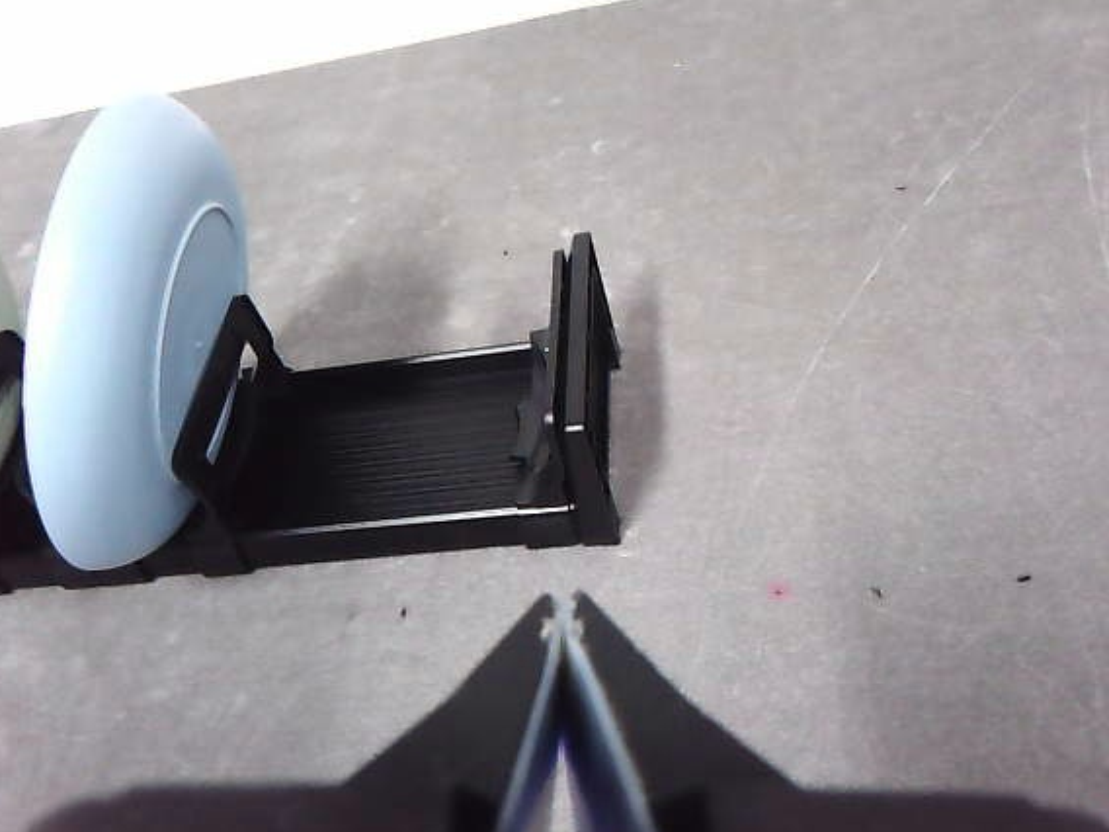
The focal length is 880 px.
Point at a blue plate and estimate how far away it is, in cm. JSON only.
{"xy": [129, 332], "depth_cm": 29.8}
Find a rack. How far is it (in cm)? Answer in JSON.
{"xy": [412, 461], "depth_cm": 42.8}
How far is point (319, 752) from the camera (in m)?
0.348
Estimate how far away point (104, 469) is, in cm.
30.8
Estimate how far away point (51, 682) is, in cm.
39.6
